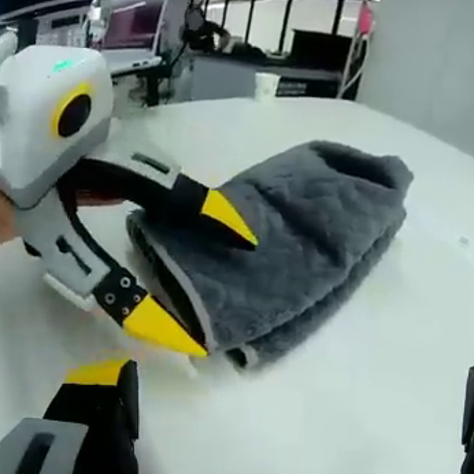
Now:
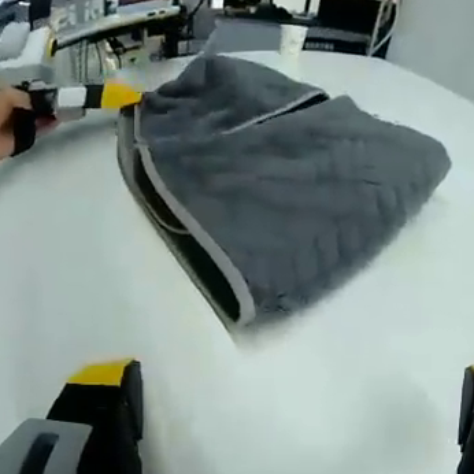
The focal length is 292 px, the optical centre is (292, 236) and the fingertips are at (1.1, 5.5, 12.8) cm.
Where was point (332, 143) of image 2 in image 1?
[302, 198]
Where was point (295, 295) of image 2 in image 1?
[273, 340]
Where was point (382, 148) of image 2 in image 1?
[347, 200]
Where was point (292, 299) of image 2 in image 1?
[271, 344]
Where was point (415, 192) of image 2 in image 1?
[380, 236]
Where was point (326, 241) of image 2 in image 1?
[300, 287]
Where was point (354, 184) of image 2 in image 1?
[324, 231]
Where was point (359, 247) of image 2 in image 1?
[332, 290]
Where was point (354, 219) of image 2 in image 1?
[326, 264]
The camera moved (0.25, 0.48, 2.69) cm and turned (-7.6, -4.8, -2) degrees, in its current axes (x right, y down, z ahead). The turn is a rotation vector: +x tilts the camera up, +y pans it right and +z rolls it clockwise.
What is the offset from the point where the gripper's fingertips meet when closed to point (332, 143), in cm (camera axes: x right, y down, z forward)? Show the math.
In image 1: (302, 198)
Lens distortion: too large to triangulate
Depth by eye ~ 22.7 cm
Right of the camera ~ 3.2 cm
Down from the camera ~ -7.6 cm
Offset = (right, down, depth) - fingertips = (3.2, -7.6, 22.7) - (1.1, 5.5, 12.8) = (2.1, -13.1, 9.9) cm
If I closed now, would that point be between the fingertips? no
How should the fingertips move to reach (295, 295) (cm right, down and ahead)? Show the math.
In image 1: (273, 340)
Lens distortion: small
Corrected for the turn = (273, 340) rotated by (7.6, 4.8, 2) degrees = (295, 298)
Parallax in y = 298 - 295 = 3 px, too small to triangulate
Depth by eye ~ 15.4 cm
Right of the camera = (x - centre x) * depth / focal length = (295 - 292) * 15.4 / 292 = 0.2 cm
Down from the camera = (y - centre y) * depth / focal length = (295 - 236) * 15.4 / 292 = 3.1 cm
Offset = (right, down, depth) - fingertips = (0.2, 3.1, 15.4) - (1.1, 5.5, 12.8) = (-0.9, -2.4, 2.6) cm
If I closed now, would that point be between the fingertips? no
